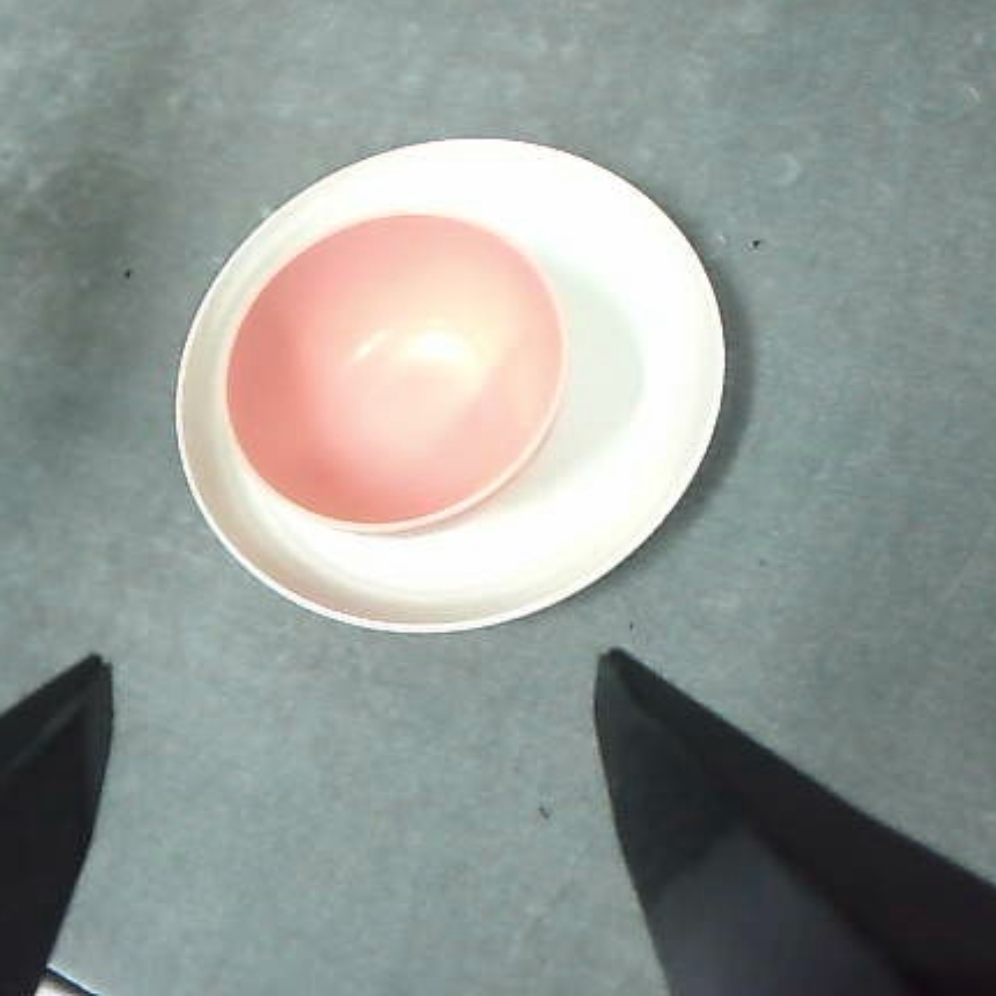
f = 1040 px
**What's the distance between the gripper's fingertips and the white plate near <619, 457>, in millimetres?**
about 267 millimetres

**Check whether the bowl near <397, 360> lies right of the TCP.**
yes

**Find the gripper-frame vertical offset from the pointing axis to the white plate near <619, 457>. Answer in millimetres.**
down by 69 millimetres

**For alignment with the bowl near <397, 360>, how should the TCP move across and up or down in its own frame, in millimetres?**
right by 18 millimetres, down by 50 millimetres

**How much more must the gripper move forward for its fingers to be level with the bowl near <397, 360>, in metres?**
about 0.294 metres

